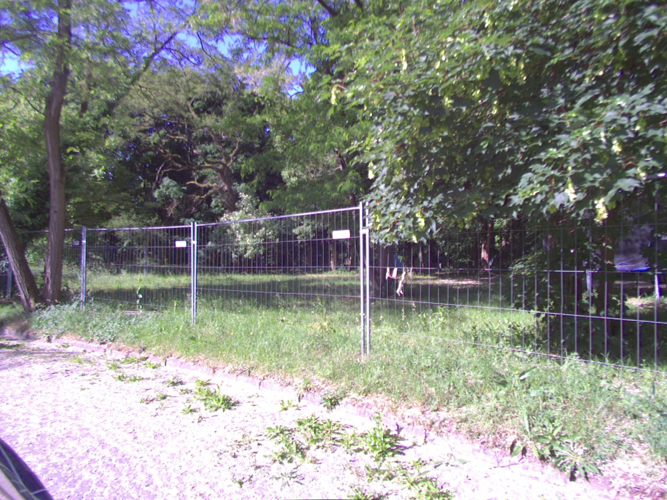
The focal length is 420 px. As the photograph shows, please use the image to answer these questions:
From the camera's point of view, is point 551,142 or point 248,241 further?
point 248,241

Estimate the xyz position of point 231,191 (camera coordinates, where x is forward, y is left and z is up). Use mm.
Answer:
(31007, 7560, 4272)

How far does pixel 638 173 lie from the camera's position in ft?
8.54

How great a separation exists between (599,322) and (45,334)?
880 cm

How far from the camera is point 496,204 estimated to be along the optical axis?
3294 millimetres

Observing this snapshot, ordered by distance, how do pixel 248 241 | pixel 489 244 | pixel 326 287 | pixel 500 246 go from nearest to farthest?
pixel 326 287
pixel 489 244
pixel 248 241
pixel 500 246

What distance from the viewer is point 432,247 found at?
3113cm

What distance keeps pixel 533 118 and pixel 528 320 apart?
17.5ft

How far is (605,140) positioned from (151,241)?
1319 inches

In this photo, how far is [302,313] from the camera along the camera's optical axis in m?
8.95

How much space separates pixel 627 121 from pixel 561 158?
1.57ft

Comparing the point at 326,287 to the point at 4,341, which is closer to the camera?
the point at 4,341

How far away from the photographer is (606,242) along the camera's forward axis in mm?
5121

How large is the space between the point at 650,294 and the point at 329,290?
9.41 meters

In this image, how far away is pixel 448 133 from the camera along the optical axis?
356 cm

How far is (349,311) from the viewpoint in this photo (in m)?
9.28

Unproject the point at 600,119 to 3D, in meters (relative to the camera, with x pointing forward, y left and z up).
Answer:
(2.70, -1.74, 0.82)

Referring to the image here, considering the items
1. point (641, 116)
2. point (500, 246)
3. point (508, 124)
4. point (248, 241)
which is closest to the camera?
point (641, 116)

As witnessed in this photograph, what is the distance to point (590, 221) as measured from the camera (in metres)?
4.65

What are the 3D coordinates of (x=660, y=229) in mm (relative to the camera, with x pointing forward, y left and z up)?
(4348, -3422, 209)

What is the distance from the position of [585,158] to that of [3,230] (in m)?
12.0

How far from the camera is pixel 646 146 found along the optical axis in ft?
10.00

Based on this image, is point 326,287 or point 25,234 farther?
point 326,287
